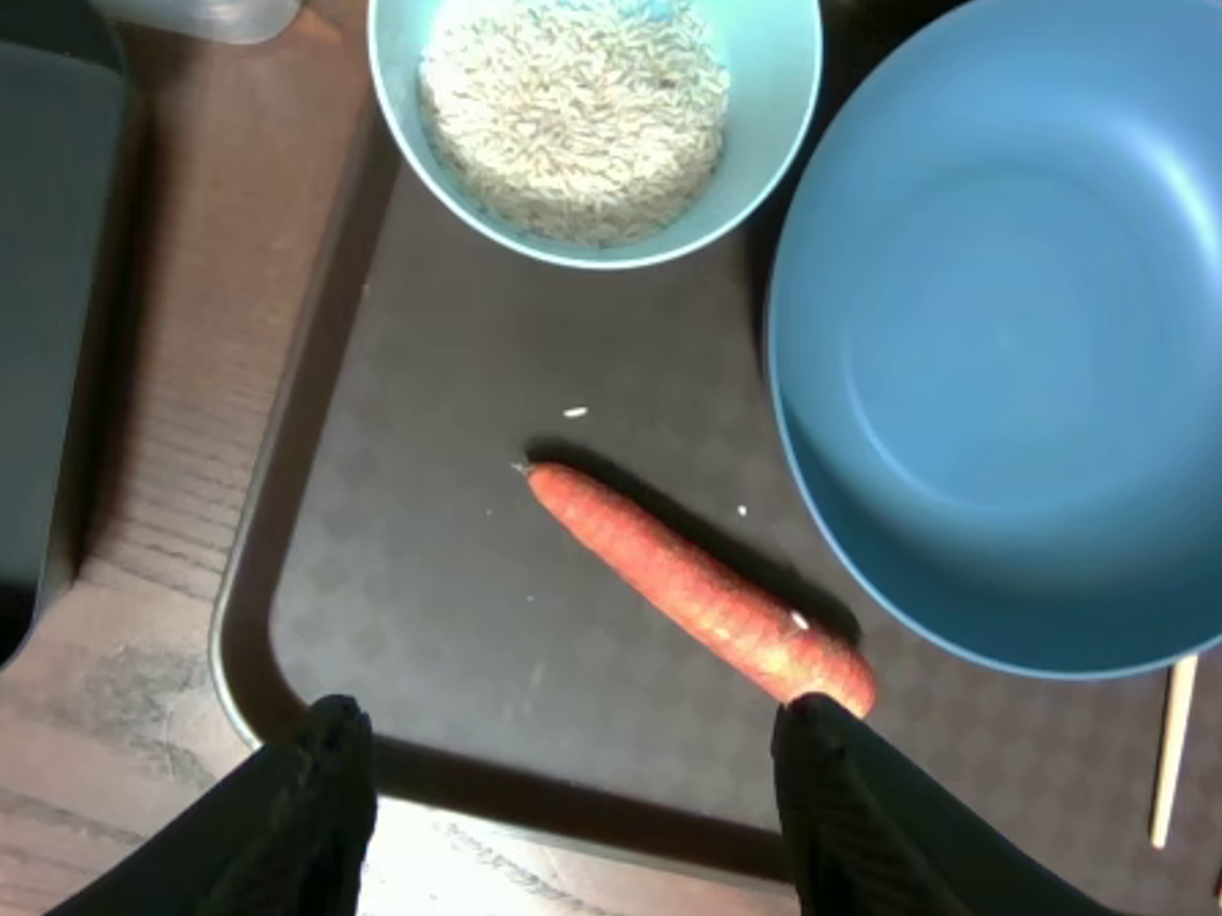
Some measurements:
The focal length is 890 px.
Operator: Would the carrot go between two walls 0.01 m apart?
Robot: Nope.
